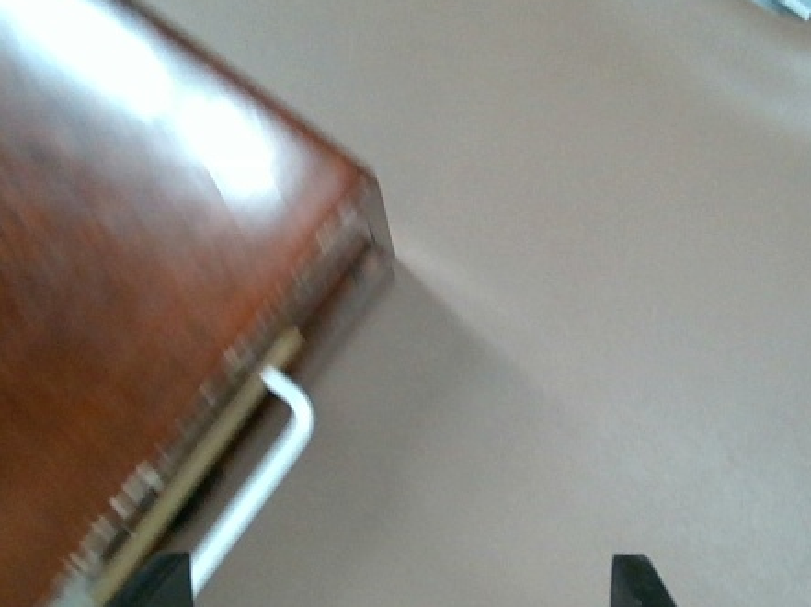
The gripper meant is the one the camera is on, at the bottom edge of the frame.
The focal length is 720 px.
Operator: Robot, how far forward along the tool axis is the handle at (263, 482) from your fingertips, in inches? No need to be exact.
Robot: 6 in
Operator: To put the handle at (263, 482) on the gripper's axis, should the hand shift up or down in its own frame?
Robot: down
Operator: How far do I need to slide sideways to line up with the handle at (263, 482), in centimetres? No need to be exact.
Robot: 7 cm left
